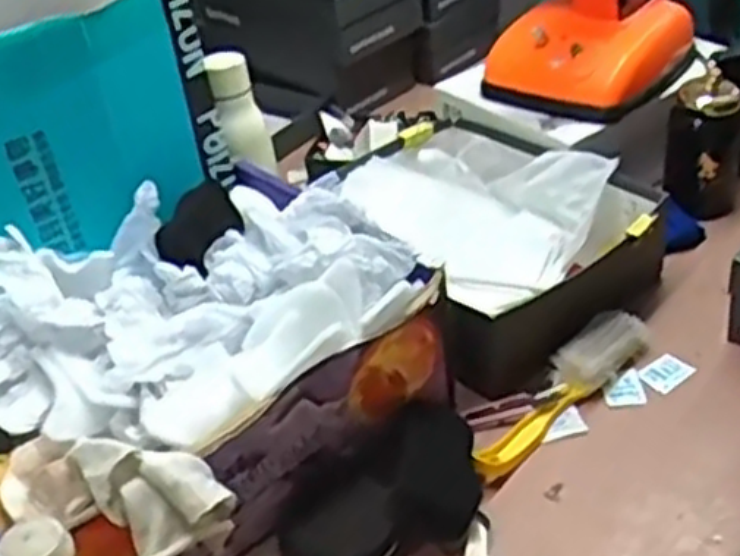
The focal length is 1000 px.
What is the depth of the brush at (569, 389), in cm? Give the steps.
Edge pixels: (475, 466), (638, 318)
Physical size across the line of sight ≈ 19.4 cm
Size in pixels = √((638 − 475)² + (466 − 318)²) = 220 px
Distance from the camera = focal length × physical size ÷ size in pixels = 1000 × 19.4 ÷ 220 = 88.2 cm
